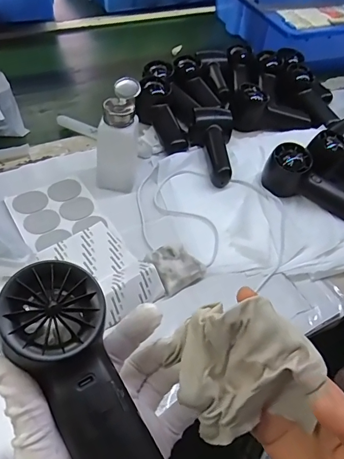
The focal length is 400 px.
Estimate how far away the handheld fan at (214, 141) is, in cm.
61.1
